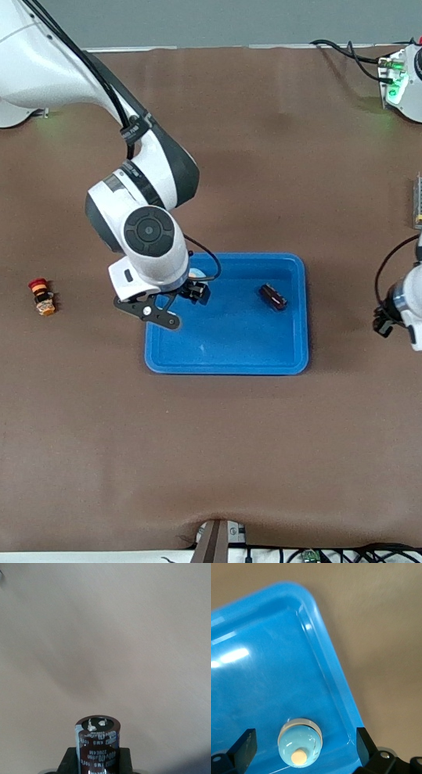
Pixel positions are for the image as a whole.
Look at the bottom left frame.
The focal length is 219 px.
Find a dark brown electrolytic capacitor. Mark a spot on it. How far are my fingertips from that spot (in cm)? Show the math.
Where the fingertips would meet: at (97, 768), depth ≈ 16.4 cm
Dark brown electrolytic capacitor: at (97, 754), depth ≈ 13.7 cm
Ahead = object depth - fingertip depth = 13.7 - 16.4 = -2.7 cm
Right of the fingertips ≈ 0.2 cm
Down from the fingertips ≈ -1.9 cm
Distance = √(ahead² + right² + down²) = √((-2.7)² + 0.2² + (-1.9)²) = 3.3 cm
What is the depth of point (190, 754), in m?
0.245
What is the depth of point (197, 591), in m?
0.202
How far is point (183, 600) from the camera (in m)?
0.206
